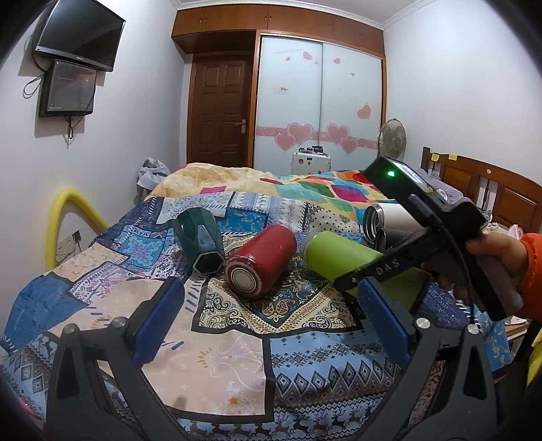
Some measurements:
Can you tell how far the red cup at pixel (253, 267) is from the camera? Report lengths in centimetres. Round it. Roughly 21 centimetres from the viewpoint.
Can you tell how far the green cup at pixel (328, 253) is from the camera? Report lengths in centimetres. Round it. Roughly 25 centimetres from the viewpoint.
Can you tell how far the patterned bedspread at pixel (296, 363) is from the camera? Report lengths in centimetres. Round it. Roughly 15 centimetres from the viewpoint.
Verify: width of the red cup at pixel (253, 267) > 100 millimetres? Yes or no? No.
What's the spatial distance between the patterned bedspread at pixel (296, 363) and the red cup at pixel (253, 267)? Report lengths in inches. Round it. 4 inches
